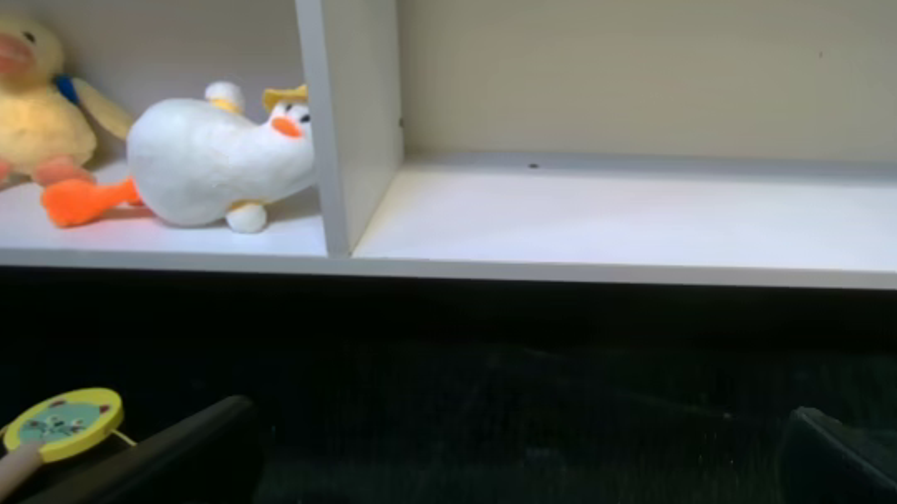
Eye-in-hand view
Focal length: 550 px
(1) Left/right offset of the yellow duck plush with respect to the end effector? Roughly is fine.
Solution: 34 centimeters left
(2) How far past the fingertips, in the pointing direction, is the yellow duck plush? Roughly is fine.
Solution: ~29 centimeters
